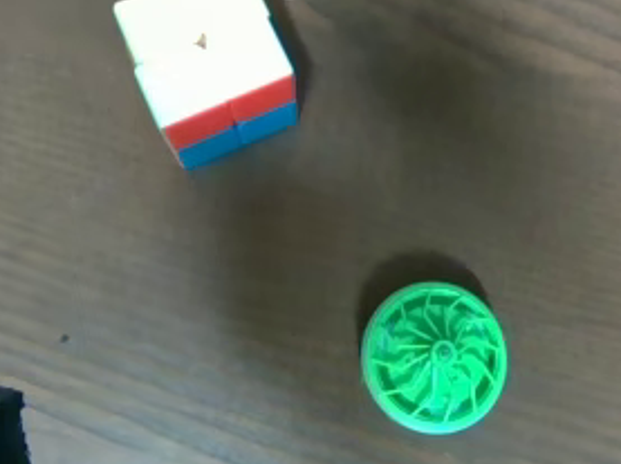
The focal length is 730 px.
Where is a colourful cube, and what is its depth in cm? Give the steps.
Location: (196, 28)
Opposite edges: (141, 91), (275, 34)
Apparent size = sqrt((275 - 141)^2 + (91 - 34)^2) = 146 px
True size: about 4.9 cm
Distance = focal length * true size / apparent size = 730 * 4.9 / 146 = 24.5 cm
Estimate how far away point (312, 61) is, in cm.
30.8
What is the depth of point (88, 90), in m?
0.294
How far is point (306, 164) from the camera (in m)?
0.295
